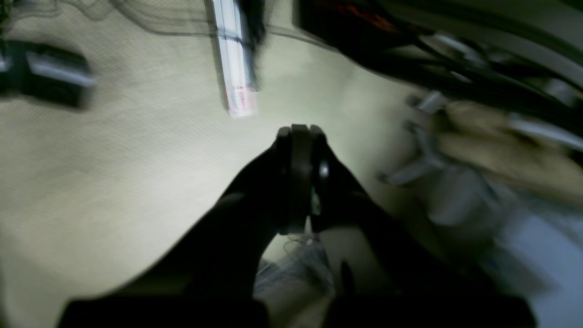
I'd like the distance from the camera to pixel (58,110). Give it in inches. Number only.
17.5
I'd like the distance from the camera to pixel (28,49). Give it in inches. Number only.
15.0
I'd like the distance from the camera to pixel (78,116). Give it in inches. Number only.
18.3
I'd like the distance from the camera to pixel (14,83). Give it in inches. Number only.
15.4
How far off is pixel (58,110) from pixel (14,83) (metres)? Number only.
0.067
